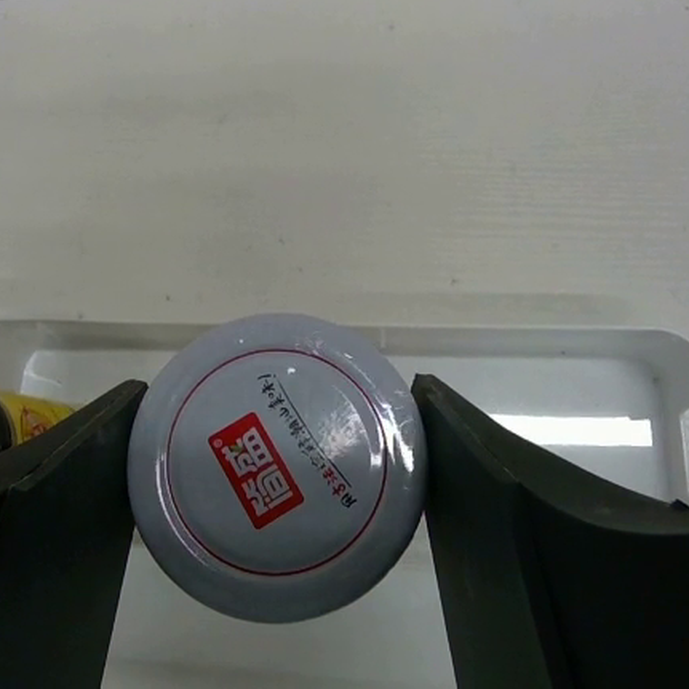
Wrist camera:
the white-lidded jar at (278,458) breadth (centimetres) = 6
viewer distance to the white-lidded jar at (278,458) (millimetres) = 113
